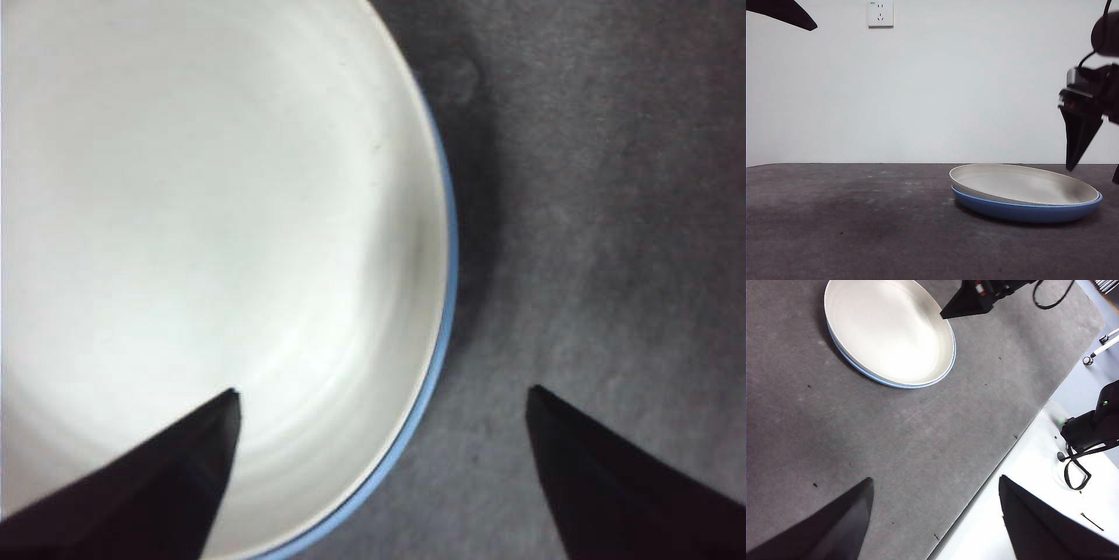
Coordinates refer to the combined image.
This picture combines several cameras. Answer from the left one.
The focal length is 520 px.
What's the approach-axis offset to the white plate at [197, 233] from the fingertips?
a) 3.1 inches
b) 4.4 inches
a) 3.1 inches
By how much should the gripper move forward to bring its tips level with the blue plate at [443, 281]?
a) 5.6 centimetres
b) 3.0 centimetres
b) 3.0 centimetres
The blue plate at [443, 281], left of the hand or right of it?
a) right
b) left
a) right
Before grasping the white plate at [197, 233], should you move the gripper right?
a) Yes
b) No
b) No
